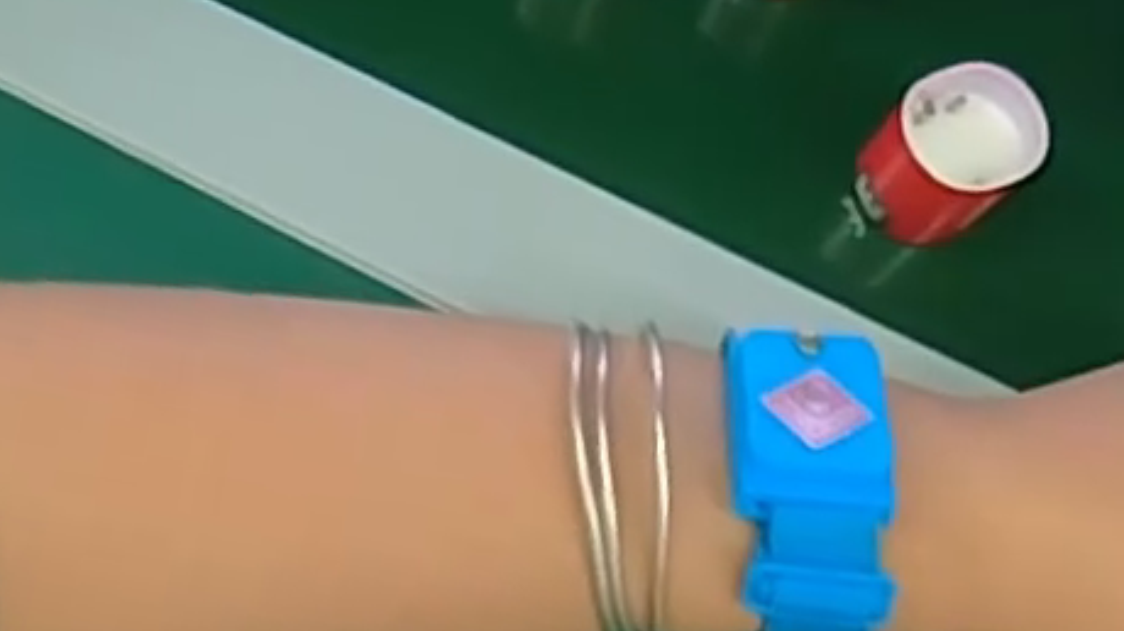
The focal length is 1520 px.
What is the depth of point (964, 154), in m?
0.321
